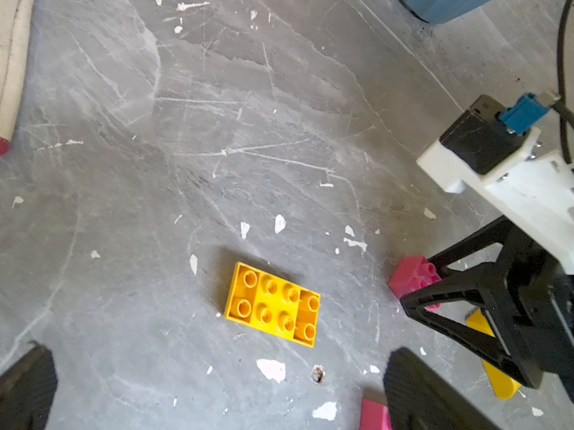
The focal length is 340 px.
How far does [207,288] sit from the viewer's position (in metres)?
0.217

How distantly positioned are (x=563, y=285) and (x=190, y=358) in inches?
8.25

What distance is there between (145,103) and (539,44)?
644 mm

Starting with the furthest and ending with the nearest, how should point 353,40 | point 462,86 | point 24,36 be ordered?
point 462,86, point 353,40, point 24,36

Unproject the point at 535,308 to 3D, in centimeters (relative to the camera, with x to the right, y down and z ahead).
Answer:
(12.9, 4.5, 22.3)

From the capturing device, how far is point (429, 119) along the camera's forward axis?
1.284ft

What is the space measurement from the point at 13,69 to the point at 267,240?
0.617 feet

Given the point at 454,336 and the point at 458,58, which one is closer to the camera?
the point at 454,336

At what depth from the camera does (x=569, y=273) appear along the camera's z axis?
23.3 cm

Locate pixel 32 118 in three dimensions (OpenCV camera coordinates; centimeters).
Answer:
(-14.7, -5.2, 16.8)

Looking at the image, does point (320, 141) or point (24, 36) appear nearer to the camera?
point (24, 36)

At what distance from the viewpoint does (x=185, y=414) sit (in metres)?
0.198

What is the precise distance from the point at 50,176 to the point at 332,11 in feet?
0.978

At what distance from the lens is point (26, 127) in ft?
0.543

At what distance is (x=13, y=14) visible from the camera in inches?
6.26

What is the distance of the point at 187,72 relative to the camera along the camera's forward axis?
23.3 cm

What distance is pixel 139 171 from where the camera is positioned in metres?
0.201

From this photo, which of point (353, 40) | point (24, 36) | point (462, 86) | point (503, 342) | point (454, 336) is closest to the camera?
point (24, 36)

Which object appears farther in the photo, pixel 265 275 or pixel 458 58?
pixel 458 58

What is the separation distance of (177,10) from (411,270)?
262mm

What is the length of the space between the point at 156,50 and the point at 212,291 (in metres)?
0.161

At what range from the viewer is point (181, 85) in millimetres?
228

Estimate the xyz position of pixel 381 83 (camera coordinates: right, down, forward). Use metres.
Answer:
(0.091, -0.125, 0.358)
